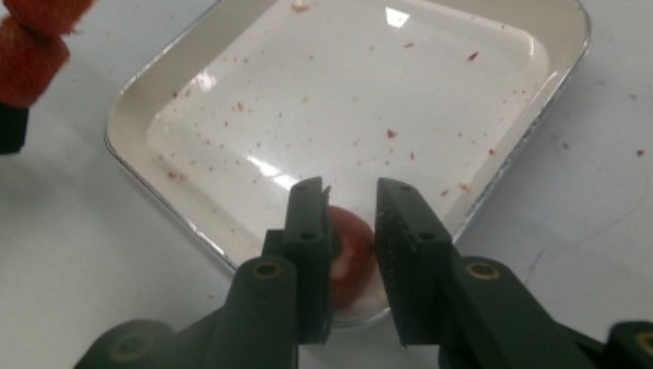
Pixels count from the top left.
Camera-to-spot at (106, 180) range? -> 16.9 centimeters
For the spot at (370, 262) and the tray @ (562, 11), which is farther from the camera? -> the tray @ (562, 11)
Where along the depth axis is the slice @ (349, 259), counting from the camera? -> 9.3 centimeters
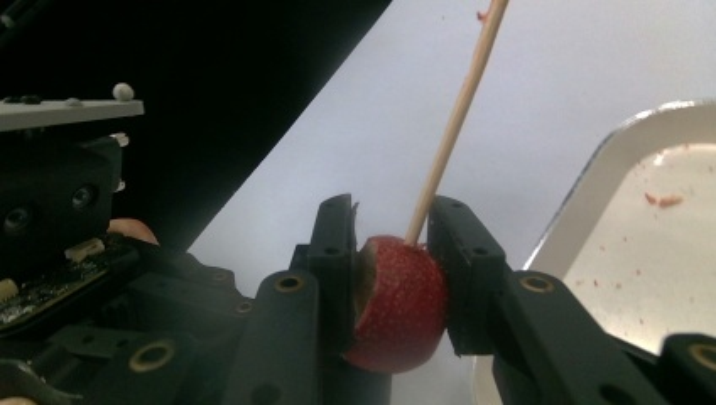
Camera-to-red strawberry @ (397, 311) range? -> 7.9 centimeters
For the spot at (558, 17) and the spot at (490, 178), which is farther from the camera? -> the spot at (558, 17)
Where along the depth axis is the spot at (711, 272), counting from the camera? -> 12.1 centimeters
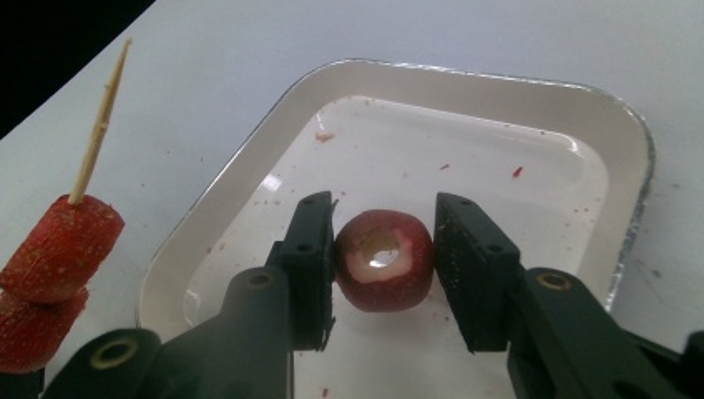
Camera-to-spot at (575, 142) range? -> 12.8 centimeters
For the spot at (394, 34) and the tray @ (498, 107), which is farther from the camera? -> the spot at (394, 34)
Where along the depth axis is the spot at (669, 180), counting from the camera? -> 11.3 centimeters
